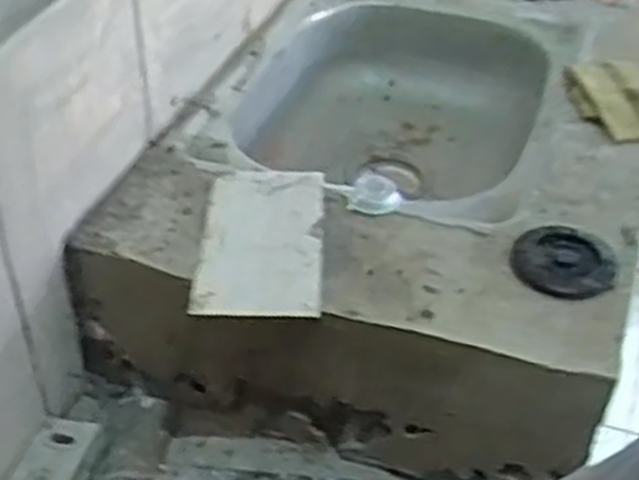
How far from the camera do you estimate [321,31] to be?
1.26 metres

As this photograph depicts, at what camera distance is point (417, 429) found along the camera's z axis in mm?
858

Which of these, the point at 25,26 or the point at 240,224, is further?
the point at 240,224

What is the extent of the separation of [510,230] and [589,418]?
0.644ft

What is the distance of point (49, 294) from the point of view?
870 millimetres

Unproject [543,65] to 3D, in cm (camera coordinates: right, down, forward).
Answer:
(29.2, -22.7, 126.4)

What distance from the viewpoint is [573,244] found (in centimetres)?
88.3

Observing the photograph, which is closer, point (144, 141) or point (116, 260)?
point (116, 260)

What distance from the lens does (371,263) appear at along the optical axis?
864 millimetres

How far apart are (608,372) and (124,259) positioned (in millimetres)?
423

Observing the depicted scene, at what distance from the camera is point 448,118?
1274 millimetres

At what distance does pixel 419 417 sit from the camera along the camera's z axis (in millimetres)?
846

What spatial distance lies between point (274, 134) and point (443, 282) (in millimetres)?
444

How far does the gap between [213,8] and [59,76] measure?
298 mm

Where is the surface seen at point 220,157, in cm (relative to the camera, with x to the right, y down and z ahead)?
(-10.3, -8.6, 100.2)

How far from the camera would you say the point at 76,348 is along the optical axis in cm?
92.3

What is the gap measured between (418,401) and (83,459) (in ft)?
1.04

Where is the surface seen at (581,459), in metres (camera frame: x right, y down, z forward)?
(0.223, 0.187, 0.816)

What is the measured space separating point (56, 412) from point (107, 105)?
295mm

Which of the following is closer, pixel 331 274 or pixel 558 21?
pixel 331 274

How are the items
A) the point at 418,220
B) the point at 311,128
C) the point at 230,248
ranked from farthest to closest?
the point at 311,128
the point at 418,220
the point at 230,248

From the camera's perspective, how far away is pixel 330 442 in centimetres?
90.8

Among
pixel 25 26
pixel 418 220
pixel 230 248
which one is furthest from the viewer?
pixel 418 220
